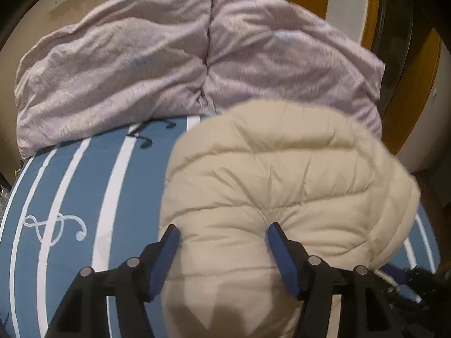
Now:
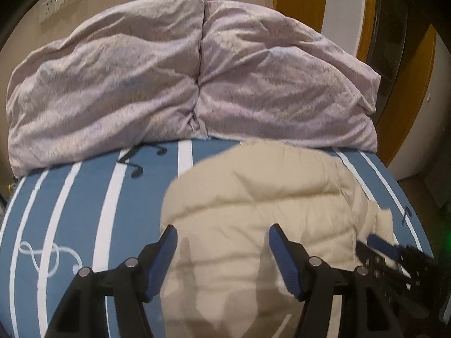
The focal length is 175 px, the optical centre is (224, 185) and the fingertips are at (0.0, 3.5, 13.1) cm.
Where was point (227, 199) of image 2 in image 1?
[225, 147]
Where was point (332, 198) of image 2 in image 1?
[341, 153]
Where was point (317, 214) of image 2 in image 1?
[322, 169]
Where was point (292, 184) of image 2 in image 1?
[292, 133]
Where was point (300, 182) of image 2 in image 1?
[302, 132]
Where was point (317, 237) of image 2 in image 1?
[316, 196]
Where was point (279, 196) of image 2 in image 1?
[279, 147]
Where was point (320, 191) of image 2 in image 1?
[326, 144]
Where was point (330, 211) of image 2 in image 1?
[337, 167]
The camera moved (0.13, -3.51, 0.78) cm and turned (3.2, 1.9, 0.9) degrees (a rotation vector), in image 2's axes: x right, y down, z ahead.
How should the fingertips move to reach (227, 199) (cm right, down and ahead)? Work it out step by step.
Same point in image 1: (225, 147)
Lens distortion: small
Without the rotation = (225, 147) rotated by (-3.2, -1.9, -0.9) degrees = (219, 157)
Parallax in y = 157 - 199 = -42 px
Pixels from centre = 157 - 185 = -28 px
Depth = (focal length * move down - pixels from centre * move ahead) / parallax = (175 * (-3.51) - (-28) * 0.78) / (-42) = (-614.25 - (-21.84)) / (-42) = -592.41 / (-42) = 14.1 cm
Right of the camera = (x - centre x) * depth / focal length = (227 - 224) * 14.1 / 175 = 0.2 cm
Down from the camera = (y - centre y) * depth / focal length = (199 - 185) * 14.1 / 175 = 1.1 cm
From the fingertips = (right, down, depth) - fingertips = (0.2, 1.1, 14.1) - (0.0, 3.5, 13.1) = (0.2, -2.4, 1.0) cm
If I closed now, would that point be between the fingertips? no
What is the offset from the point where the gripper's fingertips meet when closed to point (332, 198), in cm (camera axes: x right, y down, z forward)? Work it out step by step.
Same point in image 1: (341, 153)
Lens distortion: too large to triangulate
Estimated depth: about 15.1 cm
Right of the camera: about 10.9 cm
Down from the camera: about 1.3 cm
From the fingertips = (right, down, depth) - fingertips = (10.9, 1.3, 15.1) - (0.0, 3.5, 13.1) = (10.9, -2.2, 2.0) cm
If I closed now, would that point be between the fingertips? no
